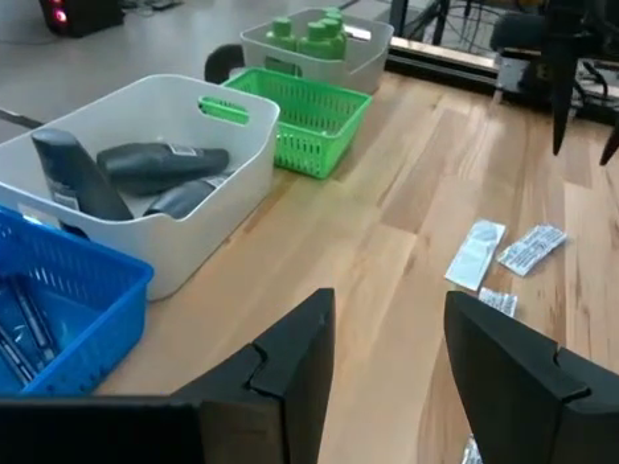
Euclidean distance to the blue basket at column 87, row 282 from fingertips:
250 millimetres
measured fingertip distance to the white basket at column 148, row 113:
382 millimetres
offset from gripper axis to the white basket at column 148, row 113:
204 millimetres to the left and 32 millimetres up
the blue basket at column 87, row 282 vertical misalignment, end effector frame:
65 millimetres down
